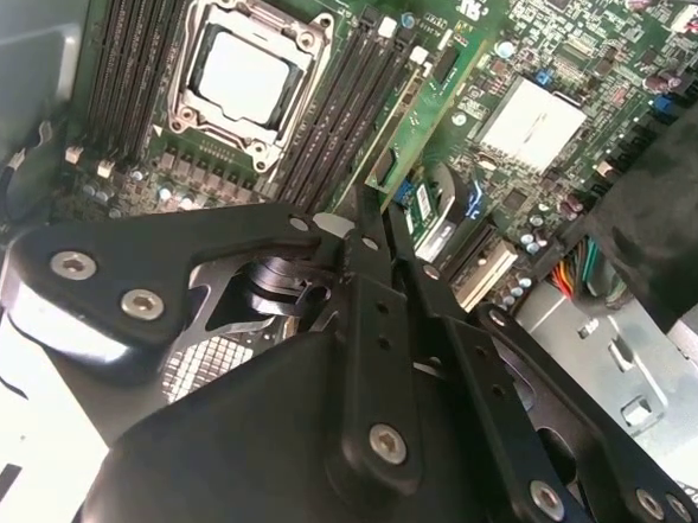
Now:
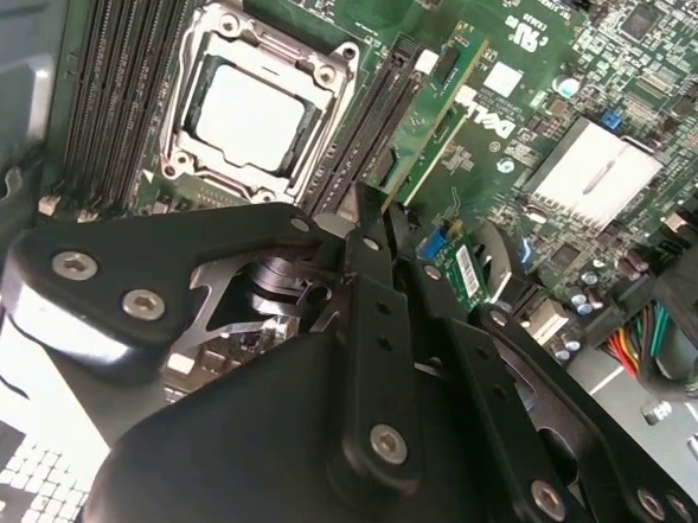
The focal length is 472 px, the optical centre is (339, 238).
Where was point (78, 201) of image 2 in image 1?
[99, 151]
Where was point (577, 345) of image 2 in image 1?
[529, 282]
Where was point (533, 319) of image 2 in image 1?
[490, 258]
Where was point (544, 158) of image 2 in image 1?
[491, 112]
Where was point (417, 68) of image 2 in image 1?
[380, 33]
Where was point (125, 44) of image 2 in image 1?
[140, 15]
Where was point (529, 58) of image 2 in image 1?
[473, 26]
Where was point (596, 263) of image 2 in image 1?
[541, 207]
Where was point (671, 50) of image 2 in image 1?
[589, 19]
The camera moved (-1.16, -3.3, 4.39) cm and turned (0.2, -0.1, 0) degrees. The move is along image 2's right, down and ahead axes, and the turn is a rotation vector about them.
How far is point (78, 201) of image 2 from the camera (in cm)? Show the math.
Same point in image 1: (99, 151)
Lens distortion: small
Without the rotation = (99, 151) rotated by (-0.2, 0.1, 0) degrees = (100, 153)
Shift in y = 153 − 201 = -48 px
Pixels from centre = 153 − 238 = -85 px
Depth = (focal length × move down − pixels from centre × move ahead) ÷ shift = (472 × (-3.3) − (-85) × 4.39) ÷ (-48) = (-1557.6 − (-373.15)) ÷ (-48) = -1184.45 ÷ (-48) = 24.7 cm
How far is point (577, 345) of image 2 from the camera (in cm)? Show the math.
Same point in image 1: (529, 282)
Lens distortion: small
Without the rotation = (529, 282) rotated by (-0.2, 0.1, 0) degrees = (530, 284)
Shift in y = 284 − 345 = -61 px
Pixels from centre = 284 − 238 = 46 px
Depth = (focal length × move down − pixels from centre × move ahead) ÷ shift = (472 × (-3.3) − 46 × 4.39) ÷ (-61) = (-1557.6 − 201.94) ÷ (-61) = -1759.54 ÷ (-61) = 28.8 cm
